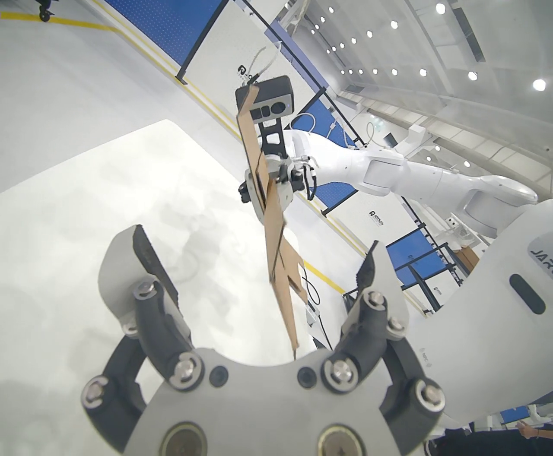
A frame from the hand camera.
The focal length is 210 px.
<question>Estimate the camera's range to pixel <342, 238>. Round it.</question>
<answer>roughly 3.5 m</answer>
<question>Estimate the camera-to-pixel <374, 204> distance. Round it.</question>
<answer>roughly 3.4 m</answer>
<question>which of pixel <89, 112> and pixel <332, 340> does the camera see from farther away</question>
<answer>pixel <332, 340></answer>
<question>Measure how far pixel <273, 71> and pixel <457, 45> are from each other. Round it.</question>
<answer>roughly 3.7 m</answer>
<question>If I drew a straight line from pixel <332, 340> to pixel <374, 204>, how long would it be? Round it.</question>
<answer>roughly 2.5 m</answer>
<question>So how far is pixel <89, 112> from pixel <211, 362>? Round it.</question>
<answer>roughly 1.8 m</answer>
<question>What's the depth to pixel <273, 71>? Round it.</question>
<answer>roughly 2.4 m</answer>
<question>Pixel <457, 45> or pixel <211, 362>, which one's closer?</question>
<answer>pixel <211, 362></answer>
